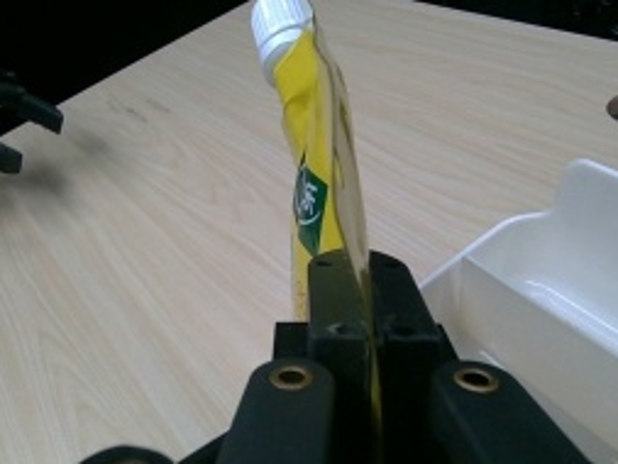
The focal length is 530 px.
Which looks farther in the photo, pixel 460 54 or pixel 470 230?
pixel 460 54

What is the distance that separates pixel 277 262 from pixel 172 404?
0.120 metres

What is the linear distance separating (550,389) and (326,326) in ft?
0.741

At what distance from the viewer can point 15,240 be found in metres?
0.477

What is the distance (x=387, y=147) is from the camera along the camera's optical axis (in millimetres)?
449

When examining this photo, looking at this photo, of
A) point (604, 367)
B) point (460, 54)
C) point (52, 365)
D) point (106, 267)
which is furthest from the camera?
point (460, 54)

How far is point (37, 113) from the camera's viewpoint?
0.501m

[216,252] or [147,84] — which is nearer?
[216,252]

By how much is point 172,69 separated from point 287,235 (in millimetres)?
365

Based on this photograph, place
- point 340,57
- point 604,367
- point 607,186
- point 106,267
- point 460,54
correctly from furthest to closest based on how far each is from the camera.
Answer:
1. point 340,57
2. point 460,54
3. point 106,267
4. point 607,186
5. point 604,367

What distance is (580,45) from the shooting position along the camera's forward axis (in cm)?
50.0

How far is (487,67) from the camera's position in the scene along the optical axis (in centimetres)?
50.7

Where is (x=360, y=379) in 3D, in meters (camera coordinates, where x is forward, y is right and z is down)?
(0.075, 0.007, 0.021)

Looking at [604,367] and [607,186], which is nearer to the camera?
[604,367]

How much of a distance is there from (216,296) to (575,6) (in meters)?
1.608

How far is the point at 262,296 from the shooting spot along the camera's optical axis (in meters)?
0.360

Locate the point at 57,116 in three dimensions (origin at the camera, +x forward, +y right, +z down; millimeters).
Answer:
(509, -242, -112)

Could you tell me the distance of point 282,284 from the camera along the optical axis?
0.365m

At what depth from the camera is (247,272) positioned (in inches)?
14.95

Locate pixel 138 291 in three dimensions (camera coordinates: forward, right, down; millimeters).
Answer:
(392, -127, 45)

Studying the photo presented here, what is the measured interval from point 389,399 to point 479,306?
0.216m

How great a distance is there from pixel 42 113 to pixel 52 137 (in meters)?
0.115

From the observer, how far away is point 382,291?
9.2 centimetres
